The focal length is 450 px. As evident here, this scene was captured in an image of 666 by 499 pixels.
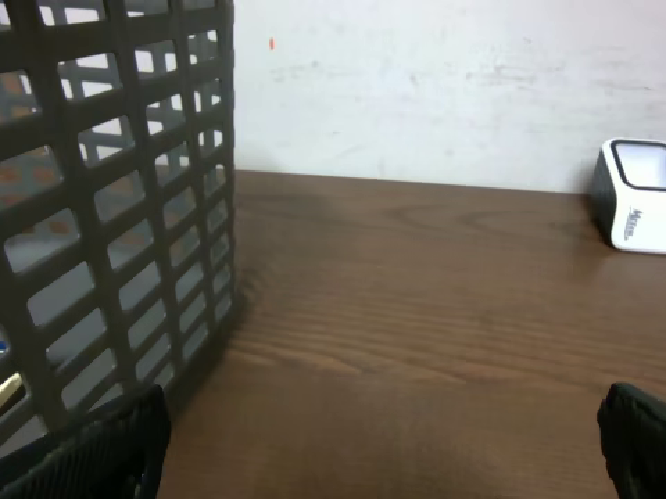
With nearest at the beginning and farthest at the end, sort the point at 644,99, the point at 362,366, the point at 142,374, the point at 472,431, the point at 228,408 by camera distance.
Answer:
the point at 142,374 < the point at 472,431 < the point at 228,408 < the point at 362,366 < the point at 644,99

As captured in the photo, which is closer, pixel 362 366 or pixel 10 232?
pixel 10 232

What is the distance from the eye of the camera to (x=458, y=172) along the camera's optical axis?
586 millimetres

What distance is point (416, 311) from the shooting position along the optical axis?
37.8 centimetres

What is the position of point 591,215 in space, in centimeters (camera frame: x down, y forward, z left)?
(-4.1, 51.3, -31.2)

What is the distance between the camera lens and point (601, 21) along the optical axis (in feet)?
1.528

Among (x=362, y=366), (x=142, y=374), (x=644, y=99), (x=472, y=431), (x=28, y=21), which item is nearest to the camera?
(x=28, y=21)

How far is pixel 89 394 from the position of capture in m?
0.193

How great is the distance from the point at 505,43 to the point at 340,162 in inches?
9.80

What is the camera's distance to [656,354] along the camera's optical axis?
12.64 inches

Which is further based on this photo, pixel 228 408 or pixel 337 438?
pixel 228 408

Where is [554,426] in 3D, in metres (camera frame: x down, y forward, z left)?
(0.115, 0.276, -0.143)

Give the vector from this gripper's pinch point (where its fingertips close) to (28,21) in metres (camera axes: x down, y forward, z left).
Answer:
(-0.096, 0.036, 0.091)

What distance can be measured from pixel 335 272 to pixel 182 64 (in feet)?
0.845

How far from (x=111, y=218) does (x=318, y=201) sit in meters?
0.384

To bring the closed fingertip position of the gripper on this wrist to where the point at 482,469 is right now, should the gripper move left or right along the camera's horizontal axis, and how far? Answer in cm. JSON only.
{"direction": "right", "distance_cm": 7.8}

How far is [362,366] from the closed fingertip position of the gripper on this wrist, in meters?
0.239

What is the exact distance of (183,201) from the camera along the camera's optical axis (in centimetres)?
23.8

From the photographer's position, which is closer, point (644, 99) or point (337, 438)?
point (337, 438)

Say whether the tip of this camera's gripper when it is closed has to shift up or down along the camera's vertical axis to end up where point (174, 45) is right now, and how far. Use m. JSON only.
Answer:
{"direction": "up", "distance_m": 0.120}

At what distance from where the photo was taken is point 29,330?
0.514ft

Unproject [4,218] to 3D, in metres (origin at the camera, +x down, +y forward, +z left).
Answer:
(-0.009, 0.140, 0.094)

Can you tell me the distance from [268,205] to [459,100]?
0.266 metres

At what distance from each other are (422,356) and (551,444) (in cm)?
10.4

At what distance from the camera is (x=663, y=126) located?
1.660 ft

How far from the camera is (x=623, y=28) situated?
0.464 m

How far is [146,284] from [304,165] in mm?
424
